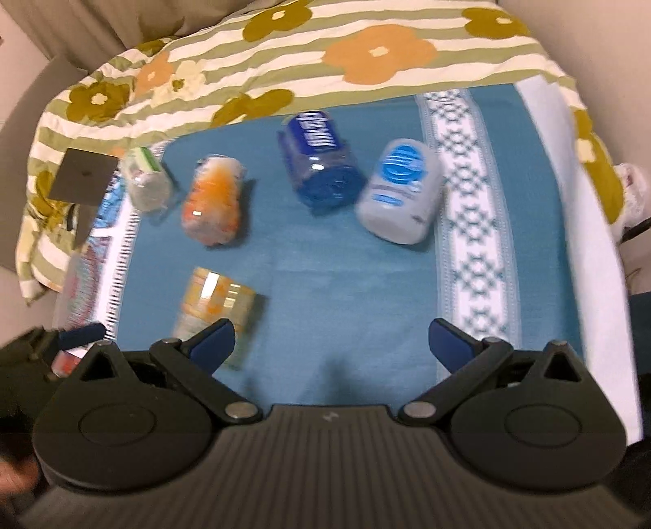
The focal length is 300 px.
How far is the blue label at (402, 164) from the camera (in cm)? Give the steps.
Real size ≈ 3.5 cm
Endpoints: (381, 164), (424, 164)
Size in the image = 424 - 381 = 43 px
Distance from the camera = focal length · real size / size in the image = 300 · 3.5 / 43 = 24.4 cm
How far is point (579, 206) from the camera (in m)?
0.20
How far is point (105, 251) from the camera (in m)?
0.38
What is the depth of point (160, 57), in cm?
95.3
